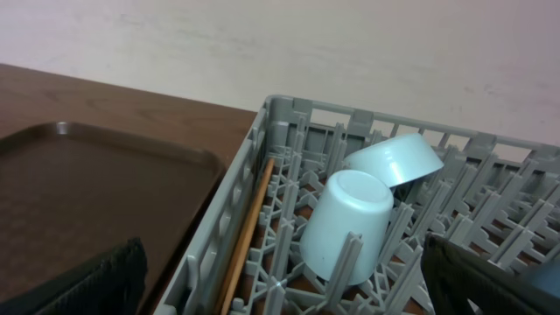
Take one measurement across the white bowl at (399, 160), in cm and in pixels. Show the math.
Real size ≈ 5.0 cm
Edges: (386, 140), (401, 183)
Size in pixels = √((401 − 386)² + (183 − 140)²) = 46 px
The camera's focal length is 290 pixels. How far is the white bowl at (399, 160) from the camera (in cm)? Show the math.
Distance = focal length × real size / size in pixels = 290 × 5.0 / 46 = 31.5 cm
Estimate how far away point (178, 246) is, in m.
0.290
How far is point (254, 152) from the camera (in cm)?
32.8
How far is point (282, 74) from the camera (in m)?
0.573
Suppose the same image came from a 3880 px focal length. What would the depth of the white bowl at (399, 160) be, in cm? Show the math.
Distance = focal length × real size / size in pixels = 3880 × 5.0 / 46 = 421.7 cm
